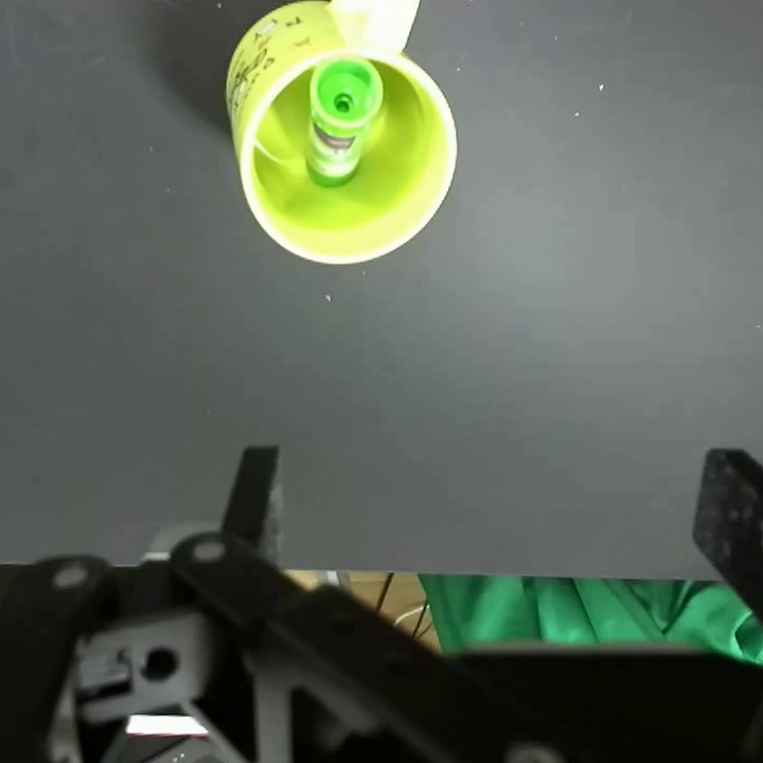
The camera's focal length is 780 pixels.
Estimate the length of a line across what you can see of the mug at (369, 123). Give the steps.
Real size ≈ 8.3 cm
Edge pixels: (236, 152), (448, 107)
Size in the image = √((448 − 236)² + (152 − 107)²) = 217 px
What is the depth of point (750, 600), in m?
0.140
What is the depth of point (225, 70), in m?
0.367
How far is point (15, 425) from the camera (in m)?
0.459
